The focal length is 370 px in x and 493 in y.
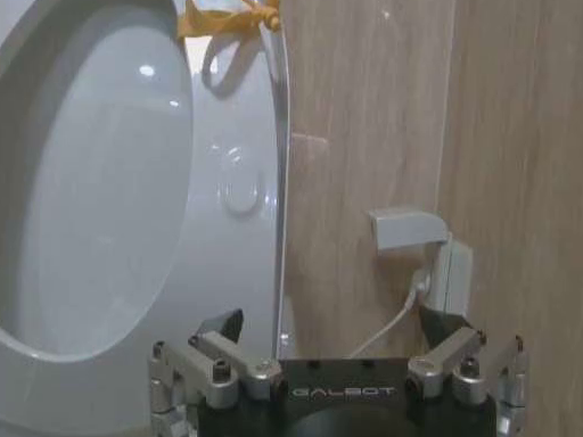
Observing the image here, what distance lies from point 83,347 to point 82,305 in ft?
0.107

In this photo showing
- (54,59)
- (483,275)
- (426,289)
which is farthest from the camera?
(426,289)

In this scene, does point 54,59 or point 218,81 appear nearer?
point 218,81

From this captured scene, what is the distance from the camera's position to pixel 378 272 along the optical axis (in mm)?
675

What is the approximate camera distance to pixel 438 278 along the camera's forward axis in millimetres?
597

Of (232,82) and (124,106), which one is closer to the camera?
(232,82)

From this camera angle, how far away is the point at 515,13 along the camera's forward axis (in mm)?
500

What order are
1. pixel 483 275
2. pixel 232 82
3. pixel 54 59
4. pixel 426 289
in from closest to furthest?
1. pixel 232 82
2. pixel 54 59
3. pixel 483 275
4. pixel 426 289

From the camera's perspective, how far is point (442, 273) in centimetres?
59.0

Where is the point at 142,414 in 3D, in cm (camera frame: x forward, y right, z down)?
(34.8, -13.4, 13.4)

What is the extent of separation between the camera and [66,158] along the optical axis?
0.414 metres

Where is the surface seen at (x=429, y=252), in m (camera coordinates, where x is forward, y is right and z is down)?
(0.628, 0.243, 0.044)

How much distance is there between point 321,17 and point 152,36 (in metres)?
0.354

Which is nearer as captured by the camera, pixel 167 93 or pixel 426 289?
pixel 167 93

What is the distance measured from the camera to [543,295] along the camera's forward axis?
40.0 cm

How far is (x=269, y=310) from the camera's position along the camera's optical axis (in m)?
0.315

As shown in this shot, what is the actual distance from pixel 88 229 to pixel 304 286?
36.7cm

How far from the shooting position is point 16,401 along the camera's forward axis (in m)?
0.353

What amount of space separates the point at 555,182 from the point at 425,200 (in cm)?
29.2

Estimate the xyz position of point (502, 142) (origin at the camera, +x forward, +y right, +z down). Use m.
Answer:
(0.508, 0.307, -0.082)

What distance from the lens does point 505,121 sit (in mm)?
507

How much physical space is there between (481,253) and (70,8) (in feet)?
1.895

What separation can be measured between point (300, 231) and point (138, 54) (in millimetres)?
350
